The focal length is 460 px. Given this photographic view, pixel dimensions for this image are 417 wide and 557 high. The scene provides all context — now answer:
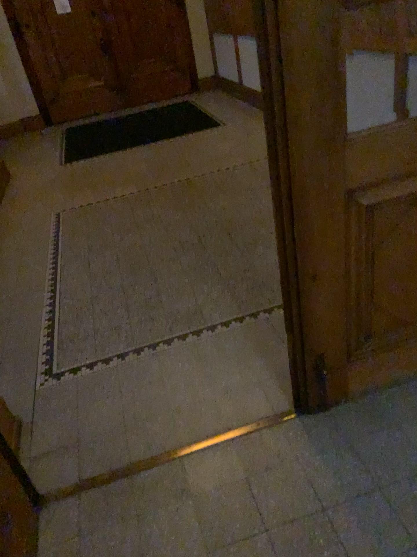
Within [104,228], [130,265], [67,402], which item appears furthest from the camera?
[104,228]

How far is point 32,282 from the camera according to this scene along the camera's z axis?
3139 millimetres

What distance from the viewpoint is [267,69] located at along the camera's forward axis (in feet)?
3.93

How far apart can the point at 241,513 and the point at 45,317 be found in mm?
1716

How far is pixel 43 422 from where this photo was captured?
80.3 inches

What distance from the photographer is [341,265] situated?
1.52m

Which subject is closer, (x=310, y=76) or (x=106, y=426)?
(x=310, y=76)

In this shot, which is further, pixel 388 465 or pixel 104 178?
pixel 104 178

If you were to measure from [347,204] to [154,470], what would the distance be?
3.88ft

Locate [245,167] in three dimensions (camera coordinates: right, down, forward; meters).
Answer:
(0.36, -0.99, 4.33)

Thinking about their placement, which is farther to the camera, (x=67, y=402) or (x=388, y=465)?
(x=67, y=402)

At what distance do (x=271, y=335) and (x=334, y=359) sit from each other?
1.86 ft

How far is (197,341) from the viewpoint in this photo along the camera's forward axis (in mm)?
2340

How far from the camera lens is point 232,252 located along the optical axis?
3031 millimetres

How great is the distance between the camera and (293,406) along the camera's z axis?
6.11ft

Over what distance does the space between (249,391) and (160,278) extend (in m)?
1.14

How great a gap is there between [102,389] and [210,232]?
1.53m

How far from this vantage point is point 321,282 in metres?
1.52

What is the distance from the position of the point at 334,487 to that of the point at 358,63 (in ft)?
10.9

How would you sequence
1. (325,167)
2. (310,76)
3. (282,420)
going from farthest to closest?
(282,420)
(325,167)
(310,76)

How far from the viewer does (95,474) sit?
1753mm

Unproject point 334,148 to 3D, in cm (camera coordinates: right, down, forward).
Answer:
(36, -35, 131)

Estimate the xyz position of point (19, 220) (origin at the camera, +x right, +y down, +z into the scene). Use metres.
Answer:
(-1.73, -0.48, 4.22)
